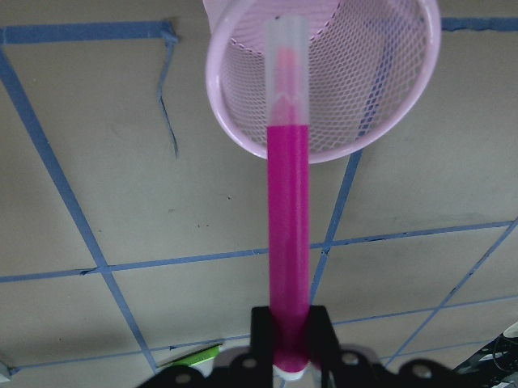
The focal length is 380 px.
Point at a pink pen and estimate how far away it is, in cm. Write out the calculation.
Location: (286, 31)
Edges: (268, 197), (309, 197)
Size in the image = 309 − 268 = 41 px
Physical size ≈ 1.4 cm
Distance = focal length × physical size ÷ size in the image = 380 × 1.4 ÷ 41 = 13.0 cm
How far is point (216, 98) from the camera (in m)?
0.143
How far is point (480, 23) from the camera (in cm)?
24.7
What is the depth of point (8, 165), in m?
0.270
